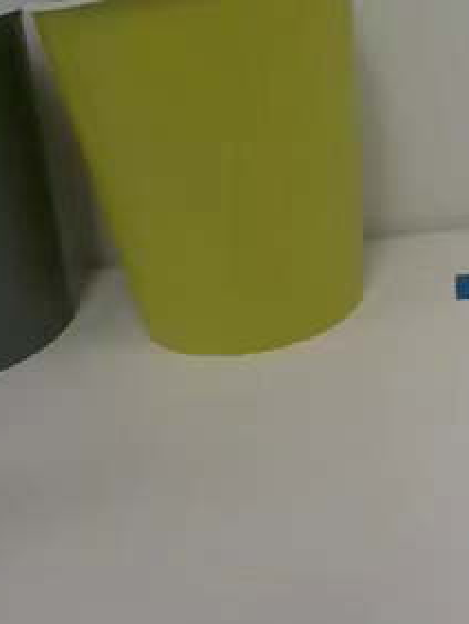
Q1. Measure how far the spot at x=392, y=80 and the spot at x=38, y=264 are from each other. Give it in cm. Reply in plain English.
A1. Measured point to point, the spot at x=392, y=80 and the spot at x=38, y=264 are 29.1 cm apart.

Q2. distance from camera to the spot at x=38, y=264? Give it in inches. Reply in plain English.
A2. The z-distance from the camera to the spot at x=38, y=264 is 23.9 in.

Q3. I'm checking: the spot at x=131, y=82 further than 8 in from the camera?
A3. Yes.

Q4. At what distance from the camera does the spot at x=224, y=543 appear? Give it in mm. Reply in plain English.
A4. The spot at x=224, y=543 appears at a camera distance of 399 mm.

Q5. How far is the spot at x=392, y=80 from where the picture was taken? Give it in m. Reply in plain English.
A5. Measured from the camera, the spot at x=392, y=80 is 0.642 m away.

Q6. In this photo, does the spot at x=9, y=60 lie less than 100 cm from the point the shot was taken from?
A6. Yes.

